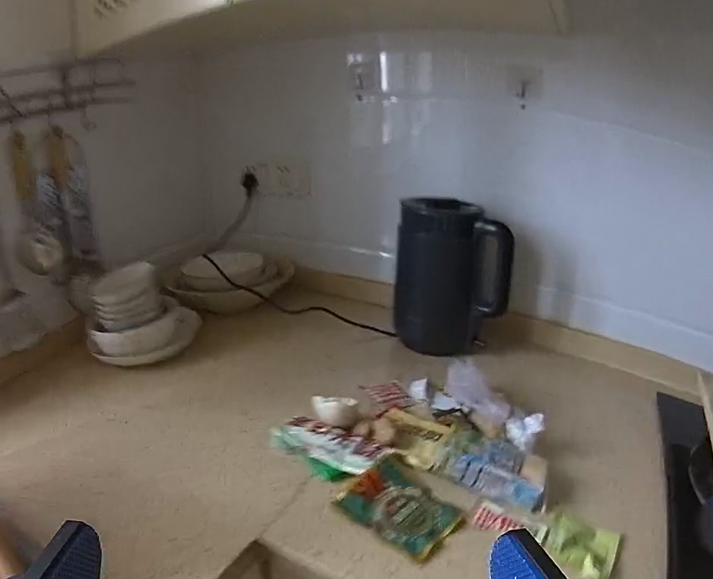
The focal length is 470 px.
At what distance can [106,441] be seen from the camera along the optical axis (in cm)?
50.8

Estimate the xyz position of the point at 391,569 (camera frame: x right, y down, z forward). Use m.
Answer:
(0.038, 0.248, 0.372)

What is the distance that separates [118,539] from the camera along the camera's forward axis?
37.7 cm

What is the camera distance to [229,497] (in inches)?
17.50

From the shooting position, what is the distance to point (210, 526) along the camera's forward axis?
407 millimetres

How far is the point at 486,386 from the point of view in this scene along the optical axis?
59.8 cm

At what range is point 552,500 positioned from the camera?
0.45 m

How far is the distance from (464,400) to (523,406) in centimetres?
9.2

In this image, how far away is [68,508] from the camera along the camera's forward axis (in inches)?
15.83

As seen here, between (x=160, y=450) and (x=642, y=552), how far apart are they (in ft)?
1.85

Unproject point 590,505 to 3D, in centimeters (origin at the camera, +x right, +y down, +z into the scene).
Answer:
(26.8, 22.1, 43.8)

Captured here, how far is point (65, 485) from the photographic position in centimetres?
43.3

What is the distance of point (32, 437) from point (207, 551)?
0.32 meters

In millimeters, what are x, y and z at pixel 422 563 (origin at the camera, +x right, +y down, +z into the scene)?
(68, 246, 380)

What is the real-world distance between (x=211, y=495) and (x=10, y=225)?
1.677 ft

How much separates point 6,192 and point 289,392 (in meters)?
0.53

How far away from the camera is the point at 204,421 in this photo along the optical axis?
555 millimetres
